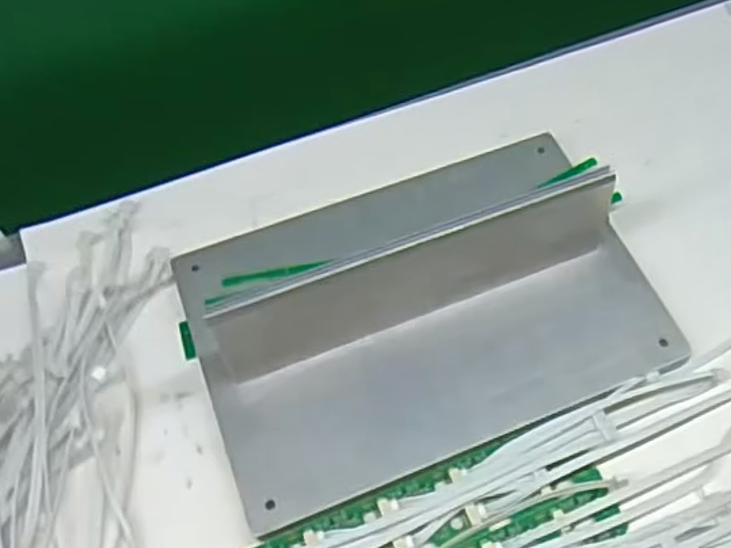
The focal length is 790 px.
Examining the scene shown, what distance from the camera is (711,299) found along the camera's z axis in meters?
0.355

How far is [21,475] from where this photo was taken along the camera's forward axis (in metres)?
0.334

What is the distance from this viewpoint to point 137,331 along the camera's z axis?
37.2 centimetres

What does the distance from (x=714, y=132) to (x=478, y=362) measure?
190 millimetres

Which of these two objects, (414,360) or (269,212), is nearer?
(414,360)

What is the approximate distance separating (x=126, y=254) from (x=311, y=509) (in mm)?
158

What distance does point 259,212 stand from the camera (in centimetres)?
40.6

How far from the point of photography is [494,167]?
1.301 feet

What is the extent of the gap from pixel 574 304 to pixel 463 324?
5.2 cm

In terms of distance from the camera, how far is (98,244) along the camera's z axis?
1.310ft

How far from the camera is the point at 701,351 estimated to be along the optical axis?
0.340 meters

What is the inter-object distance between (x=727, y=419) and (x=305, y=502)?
0.595 ft

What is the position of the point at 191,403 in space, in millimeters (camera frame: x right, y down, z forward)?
(-75, 57, 356)

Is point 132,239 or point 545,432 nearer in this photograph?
point 545,432

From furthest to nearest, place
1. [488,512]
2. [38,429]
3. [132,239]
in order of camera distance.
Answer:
[132,239] → [38,429] → [488,512]

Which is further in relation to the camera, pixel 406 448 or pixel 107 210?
pixel 107 210

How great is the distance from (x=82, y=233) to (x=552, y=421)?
240 mm

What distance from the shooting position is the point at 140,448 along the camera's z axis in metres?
0.344

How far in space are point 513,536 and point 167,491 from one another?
14.2 centimetres

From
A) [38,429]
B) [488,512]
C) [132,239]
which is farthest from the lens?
[132,239]

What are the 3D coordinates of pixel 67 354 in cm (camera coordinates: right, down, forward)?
(-12.9, 3.5, 36.2)

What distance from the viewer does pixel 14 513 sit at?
12.86 inches

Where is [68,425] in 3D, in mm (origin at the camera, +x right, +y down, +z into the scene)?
(-123, 63, 345)
